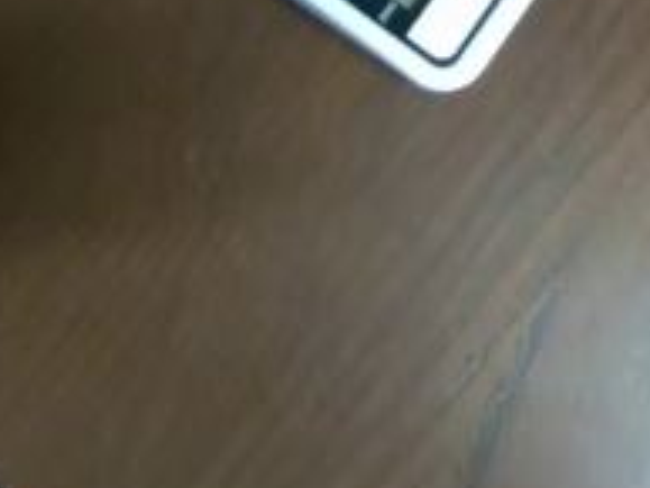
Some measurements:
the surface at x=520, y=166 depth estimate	28.8 cm
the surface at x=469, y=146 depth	28.9 cm
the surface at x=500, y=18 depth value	27.2 cm
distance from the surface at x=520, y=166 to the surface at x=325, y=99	5.4 cm
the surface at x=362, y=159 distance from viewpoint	29.0 cm
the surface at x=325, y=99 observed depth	29.0 cm
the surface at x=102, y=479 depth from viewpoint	29.4 cm
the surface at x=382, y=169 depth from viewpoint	29.0 cm
